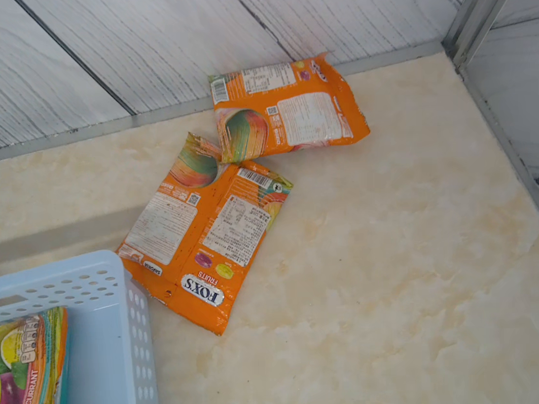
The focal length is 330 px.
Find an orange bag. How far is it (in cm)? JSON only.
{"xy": [187, 250], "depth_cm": 32.9}
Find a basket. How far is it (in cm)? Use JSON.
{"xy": [86, 283], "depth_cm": 28.0}
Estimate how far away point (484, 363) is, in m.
0.285
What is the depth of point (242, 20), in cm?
34.5
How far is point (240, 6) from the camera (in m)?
0.335
